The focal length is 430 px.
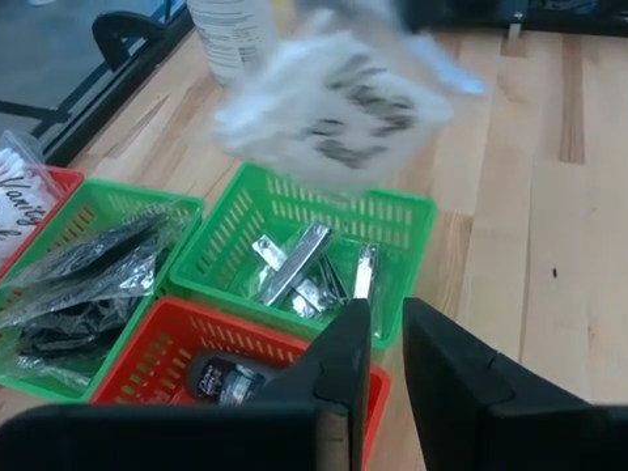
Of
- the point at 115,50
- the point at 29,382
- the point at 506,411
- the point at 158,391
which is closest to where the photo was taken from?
the point at 506,411

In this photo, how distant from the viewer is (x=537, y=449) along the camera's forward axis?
4.3 centimetres

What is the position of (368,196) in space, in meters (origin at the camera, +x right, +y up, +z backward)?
(0.039, 0.028, -0.302)

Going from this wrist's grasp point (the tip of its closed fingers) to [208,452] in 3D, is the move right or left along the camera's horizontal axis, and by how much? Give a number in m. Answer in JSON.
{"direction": "left", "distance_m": 0.029}

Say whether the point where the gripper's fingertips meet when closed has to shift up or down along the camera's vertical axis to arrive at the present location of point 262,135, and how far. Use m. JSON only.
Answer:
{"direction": "up", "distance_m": 0.065}

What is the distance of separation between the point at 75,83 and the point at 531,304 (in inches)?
95.31

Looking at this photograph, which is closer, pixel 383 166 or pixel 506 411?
pixel 506 411

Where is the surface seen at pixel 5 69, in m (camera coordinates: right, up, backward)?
(-1.587, 0.856, -2.334)

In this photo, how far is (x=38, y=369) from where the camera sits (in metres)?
0.257

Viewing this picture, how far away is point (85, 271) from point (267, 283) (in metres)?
0.117

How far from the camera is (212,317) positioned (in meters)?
0.259

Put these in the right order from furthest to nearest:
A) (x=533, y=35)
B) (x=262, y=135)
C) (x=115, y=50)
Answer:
(x=115, y=50), (x=533, y=35), (x=262, y=135)

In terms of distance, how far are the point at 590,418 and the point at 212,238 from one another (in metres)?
0.293

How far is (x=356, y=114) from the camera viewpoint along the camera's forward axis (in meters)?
0.179

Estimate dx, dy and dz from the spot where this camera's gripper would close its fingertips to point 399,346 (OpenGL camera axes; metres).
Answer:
(0.039, -0.056, -0.180)

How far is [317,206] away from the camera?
1.082ft

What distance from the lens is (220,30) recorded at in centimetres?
43.1

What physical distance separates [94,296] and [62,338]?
0.211 feet

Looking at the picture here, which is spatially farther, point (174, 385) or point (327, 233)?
point (327, 233)

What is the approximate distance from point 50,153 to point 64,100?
1.961 m

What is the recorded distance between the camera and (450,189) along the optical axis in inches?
14.19

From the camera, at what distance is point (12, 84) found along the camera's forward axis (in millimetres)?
2245

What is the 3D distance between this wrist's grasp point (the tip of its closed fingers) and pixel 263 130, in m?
0.114

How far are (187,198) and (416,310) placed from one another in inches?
10.13

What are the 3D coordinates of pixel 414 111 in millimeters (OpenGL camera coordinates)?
(42, 52, -176)

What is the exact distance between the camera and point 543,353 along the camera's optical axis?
267mm

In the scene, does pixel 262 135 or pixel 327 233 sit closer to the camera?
pixel 262 135
